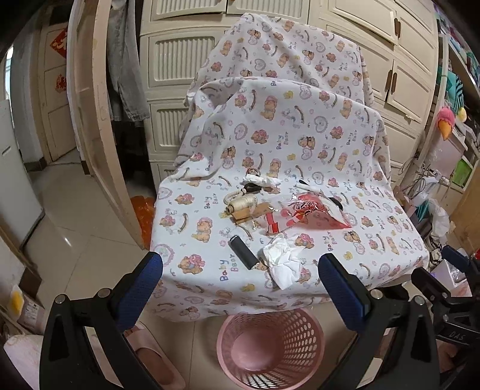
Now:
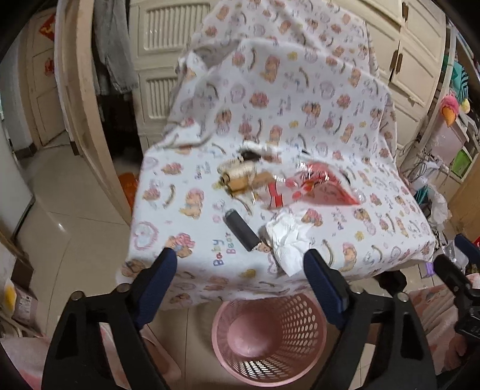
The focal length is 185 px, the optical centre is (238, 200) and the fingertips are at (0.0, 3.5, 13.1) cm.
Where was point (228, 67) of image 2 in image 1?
[231, 108]
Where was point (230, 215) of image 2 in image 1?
[234, 240]
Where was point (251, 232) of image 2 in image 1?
[251, 254]
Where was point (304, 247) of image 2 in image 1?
[296, 266]
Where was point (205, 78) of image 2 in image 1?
[212, 118]
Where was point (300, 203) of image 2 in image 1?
[294, 229]
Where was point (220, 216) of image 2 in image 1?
[225, 241]
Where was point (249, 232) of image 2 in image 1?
[249, 254]
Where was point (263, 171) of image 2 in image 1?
[263, 202]
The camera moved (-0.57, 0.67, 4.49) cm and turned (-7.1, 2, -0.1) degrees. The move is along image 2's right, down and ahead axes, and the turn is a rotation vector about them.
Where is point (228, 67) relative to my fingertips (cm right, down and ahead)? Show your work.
In image 1: (231, 108)
Lens distortion: too large to triangulate
Depth by eye ≈ 22.8 cm
Right of the camera ≈ -1.6 cm
Down from the camera ≈ -20.1 cm
From the fingertips = (right, down, depth) − fingertips = (-1.6, -20.1, 22.8) − (0.0, 3.5, 13.1) = (-1.6, -23.6, 9.7) cm
Between the fingers? no
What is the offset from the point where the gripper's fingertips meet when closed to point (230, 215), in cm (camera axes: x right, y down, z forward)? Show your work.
In image 1: (234, 240)
Lens distortion: small
Corrected for the turn = (234, 240) rotated by (7.1, -2, 0.1) degrees = (228, 217)
Parallax in x = 228 − 230 = -2 px, too small to triangulate
Depth by eye ≈ 20.4 cm
Right of the camera = (x − centre x) × depth / focal length = (230 − 238) × 20.4 / 185 = -0.9 cm
Down from the camera = (y − centre y) × depth / focal length = (215 − 200) × 20.4 / 185 = 1.7 cm
From the fingertips = (right, down, depth) − fingertips = (-0.9, 1.7, 20.4) − (0.0, 3.5, 13.1) = (-0.9, -1.8, 7.3) cm
Between the fingers? no
